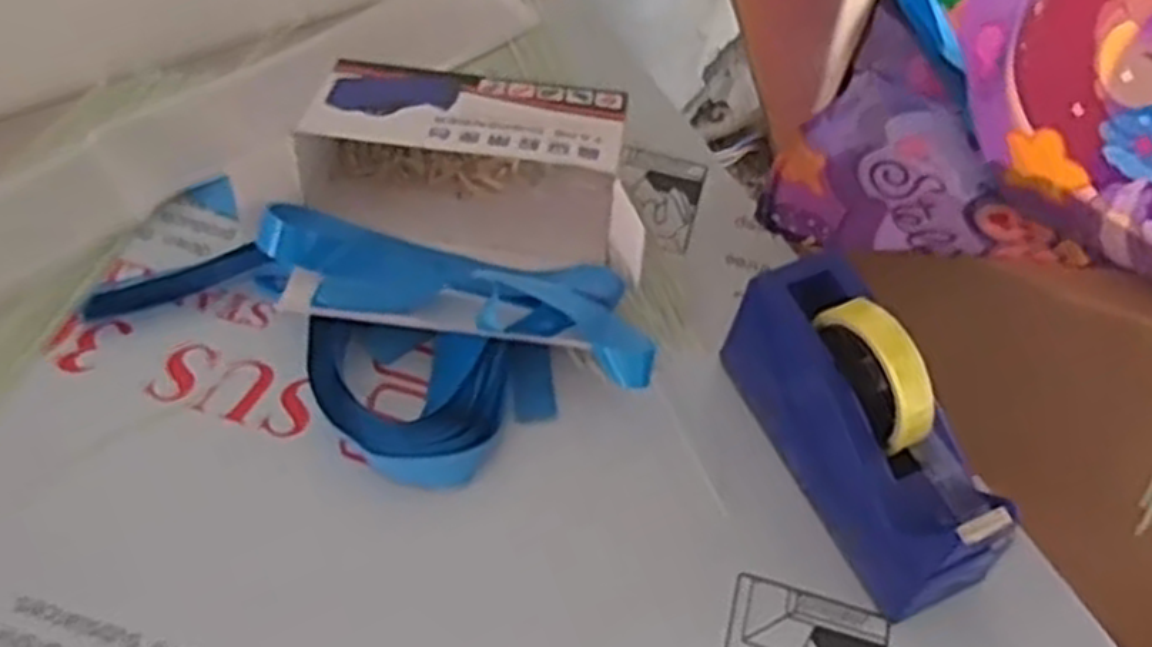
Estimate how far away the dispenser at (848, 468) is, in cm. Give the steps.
Edge pixels: (765, 272), (967, 587)
Actual span: about 22.1 cm
Span in pixels = sqrt((967 - 765)^2 + (587 - 272)^2) = 374 px
Focal length: about 1060 px
Depth = focal length * actual span / span in pixels = 1060 * 22.1 / 374 = 62.6 cm
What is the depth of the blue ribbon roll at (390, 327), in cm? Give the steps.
Edge pixels: (114, 287), (636, 388)
Actual span: about 34.5 cm
Span in pixels = sqrt((636 - 114)^2 + (388 - 287)^2) = 532 px
Depth = focal length * actual span / span in pixels = 1060 * 34.5 / 532 = 68.7 cm
